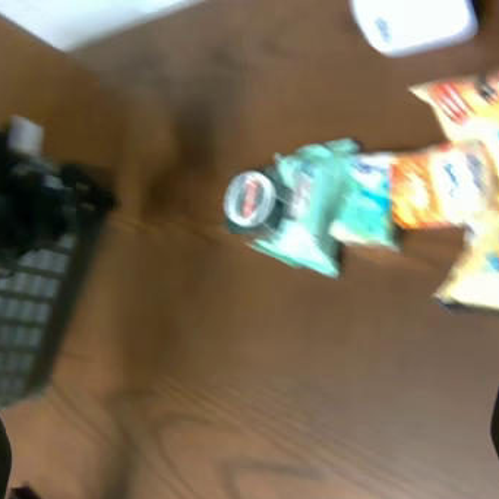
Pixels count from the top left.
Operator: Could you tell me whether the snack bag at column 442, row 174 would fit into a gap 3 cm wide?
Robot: No.
